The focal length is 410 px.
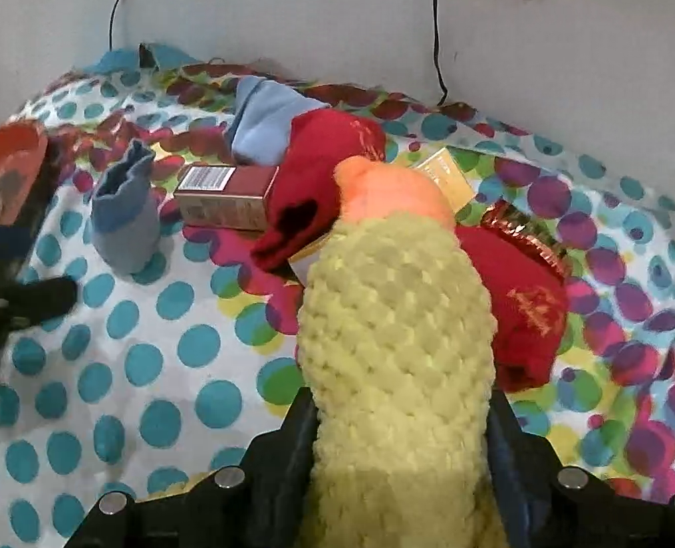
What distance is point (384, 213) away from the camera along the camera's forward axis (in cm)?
11.2

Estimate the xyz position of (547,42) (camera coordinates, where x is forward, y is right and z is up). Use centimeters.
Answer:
(22.6, 13.9, 16.6)

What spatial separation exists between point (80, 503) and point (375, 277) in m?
0.194

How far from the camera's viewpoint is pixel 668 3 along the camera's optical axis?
0.153 metres

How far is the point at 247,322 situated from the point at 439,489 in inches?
5.99

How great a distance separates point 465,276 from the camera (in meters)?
0.101

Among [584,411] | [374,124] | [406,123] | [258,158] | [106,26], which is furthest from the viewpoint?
[106,26]

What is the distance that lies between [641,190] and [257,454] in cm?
32.3

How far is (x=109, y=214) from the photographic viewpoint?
19.0cm

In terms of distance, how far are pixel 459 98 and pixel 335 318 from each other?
0.269m

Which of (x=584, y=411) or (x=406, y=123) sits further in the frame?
(x=406, y=123)

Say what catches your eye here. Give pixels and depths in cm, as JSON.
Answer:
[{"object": "polka-dot cloth", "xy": [150, 377], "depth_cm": 19.7}, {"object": "yellow plush duck", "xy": [396, 350], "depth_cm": 9.1}]

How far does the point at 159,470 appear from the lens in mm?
168

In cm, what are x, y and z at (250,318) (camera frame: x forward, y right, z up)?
(21.3, -4.6, -2.3)

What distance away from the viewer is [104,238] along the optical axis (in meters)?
0.199

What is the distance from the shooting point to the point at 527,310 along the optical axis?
145 millimetres

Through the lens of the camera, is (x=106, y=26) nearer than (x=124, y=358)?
No

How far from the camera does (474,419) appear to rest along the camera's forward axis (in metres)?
0.089
